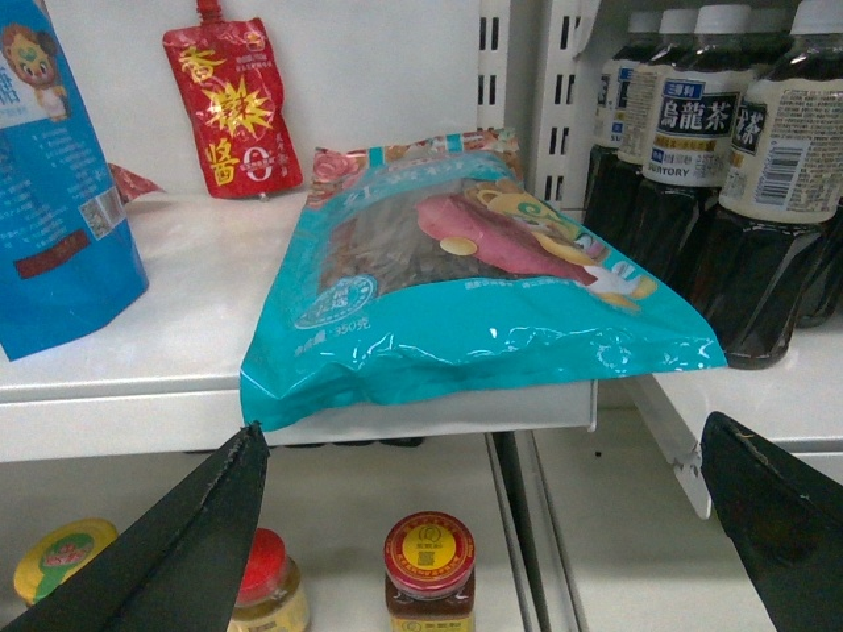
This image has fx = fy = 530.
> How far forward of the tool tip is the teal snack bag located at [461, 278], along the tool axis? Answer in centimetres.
15.1
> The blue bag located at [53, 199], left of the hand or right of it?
left
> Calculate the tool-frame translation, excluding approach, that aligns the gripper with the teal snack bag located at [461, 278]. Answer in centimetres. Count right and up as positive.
(0.4, -3.6)
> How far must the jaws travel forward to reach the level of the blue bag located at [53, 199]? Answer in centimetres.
19.3
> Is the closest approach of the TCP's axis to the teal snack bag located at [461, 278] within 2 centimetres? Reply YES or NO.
NO
